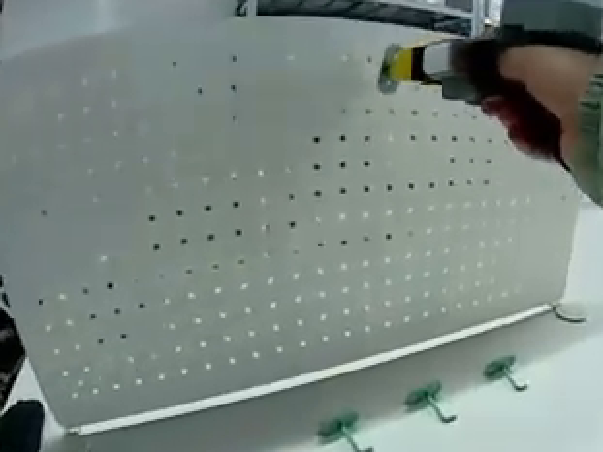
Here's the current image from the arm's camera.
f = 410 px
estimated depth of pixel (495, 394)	36.6 cm
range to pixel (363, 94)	37.5 cm
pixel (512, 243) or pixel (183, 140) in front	Pixel (183, 140)
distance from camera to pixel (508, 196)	45.6 cm
